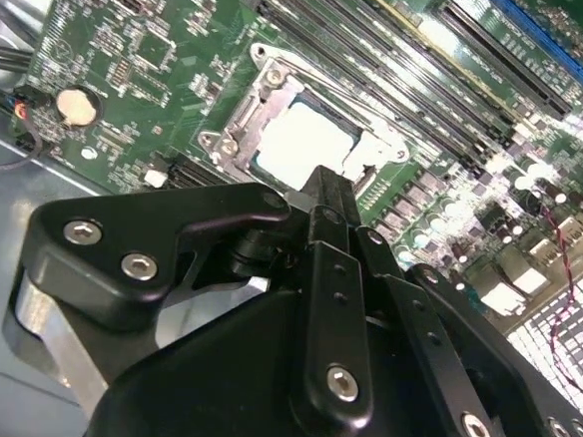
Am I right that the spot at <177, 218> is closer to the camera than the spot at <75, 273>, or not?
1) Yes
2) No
2
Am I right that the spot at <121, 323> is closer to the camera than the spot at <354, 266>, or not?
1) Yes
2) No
1
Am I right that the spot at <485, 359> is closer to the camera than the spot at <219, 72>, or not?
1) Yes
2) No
1
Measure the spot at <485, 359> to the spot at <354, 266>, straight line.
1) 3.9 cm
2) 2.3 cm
1
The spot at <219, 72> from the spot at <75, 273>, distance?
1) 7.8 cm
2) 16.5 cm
2
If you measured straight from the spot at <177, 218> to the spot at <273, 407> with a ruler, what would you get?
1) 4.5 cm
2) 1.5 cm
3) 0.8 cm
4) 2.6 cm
1
